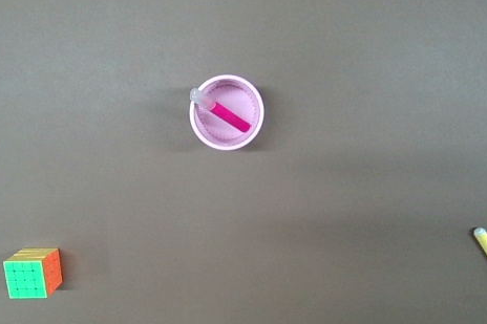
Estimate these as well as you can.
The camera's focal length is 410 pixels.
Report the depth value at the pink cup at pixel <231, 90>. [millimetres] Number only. 570
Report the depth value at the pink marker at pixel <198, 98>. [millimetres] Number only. 480
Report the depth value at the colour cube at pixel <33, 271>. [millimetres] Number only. 591
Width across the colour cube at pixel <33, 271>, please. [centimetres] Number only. 7.6
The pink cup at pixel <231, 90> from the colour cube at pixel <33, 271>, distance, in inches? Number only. 15.2
